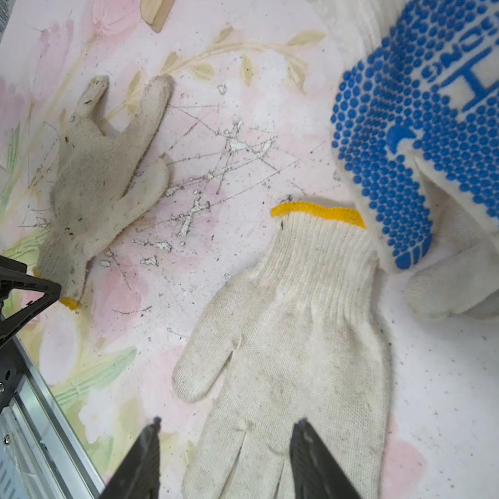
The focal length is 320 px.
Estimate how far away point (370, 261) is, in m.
0.181
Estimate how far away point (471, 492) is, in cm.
15.8
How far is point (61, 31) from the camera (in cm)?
39.7
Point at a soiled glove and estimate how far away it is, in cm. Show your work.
Location: (291, 327)
Opposite edges: (174, 387), (389, 368)
Size in the image = √((389 - 174)² + (387 - 368)²) = 216 px
Actual size ≈ 14.9 cm
Distance = focal length · actual size / size in the image = 320 · 14.9 / 216 = 22.1 cm
